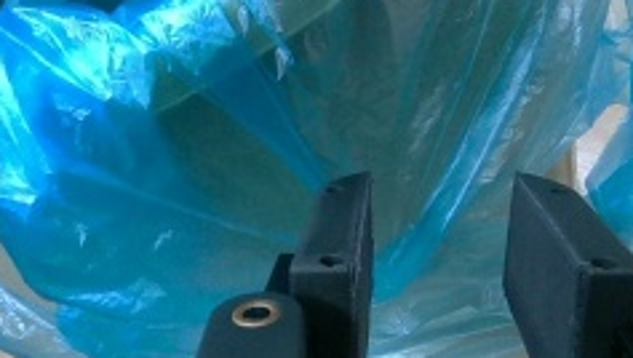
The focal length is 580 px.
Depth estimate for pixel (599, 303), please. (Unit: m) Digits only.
0.071

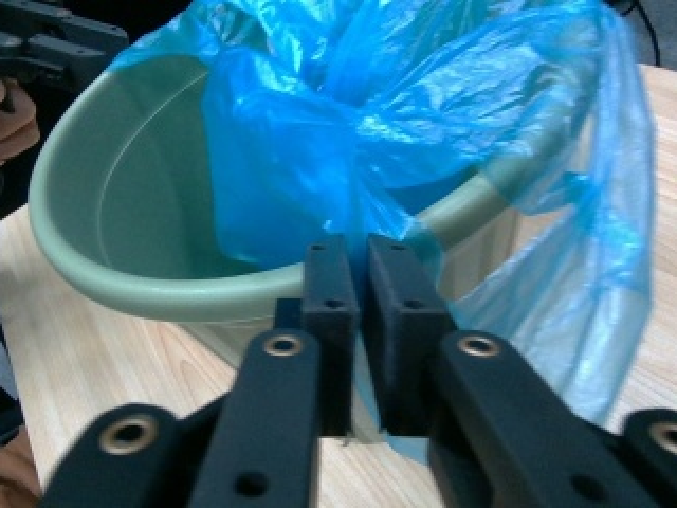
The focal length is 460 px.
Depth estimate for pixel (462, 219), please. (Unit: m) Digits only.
0.116

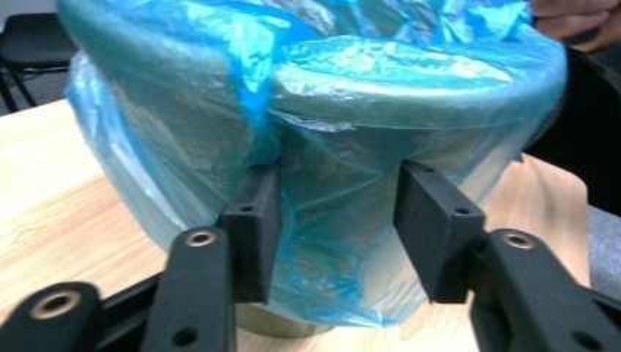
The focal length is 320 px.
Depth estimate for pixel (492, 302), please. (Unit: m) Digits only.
0.066

